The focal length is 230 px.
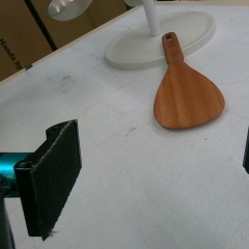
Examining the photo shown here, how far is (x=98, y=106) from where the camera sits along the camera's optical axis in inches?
12.45

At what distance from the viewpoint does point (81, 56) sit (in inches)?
19.67

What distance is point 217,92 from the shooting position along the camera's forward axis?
0.235 m

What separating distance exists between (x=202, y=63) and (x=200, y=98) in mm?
92

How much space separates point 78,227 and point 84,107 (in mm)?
181

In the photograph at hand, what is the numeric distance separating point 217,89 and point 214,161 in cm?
8.9

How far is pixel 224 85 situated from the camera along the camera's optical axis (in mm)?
255

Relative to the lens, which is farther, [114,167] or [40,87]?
[40,87]

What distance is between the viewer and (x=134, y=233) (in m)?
0.166

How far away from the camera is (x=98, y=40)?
0.536 metres

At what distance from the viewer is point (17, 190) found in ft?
0.230

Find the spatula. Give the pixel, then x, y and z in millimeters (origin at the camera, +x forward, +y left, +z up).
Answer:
(186, 94), at (251, -70, 35)

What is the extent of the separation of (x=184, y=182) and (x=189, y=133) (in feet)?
0.182

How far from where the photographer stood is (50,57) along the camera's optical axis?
0.567 metres

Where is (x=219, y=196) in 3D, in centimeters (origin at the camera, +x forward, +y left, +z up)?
(16.2, -7.0, -5.3)

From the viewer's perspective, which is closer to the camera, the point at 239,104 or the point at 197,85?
the point at 239,104

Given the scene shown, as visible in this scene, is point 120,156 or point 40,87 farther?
point 40,87

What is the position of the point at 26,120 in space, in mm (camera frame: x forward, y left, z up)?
(361, 152, 6)
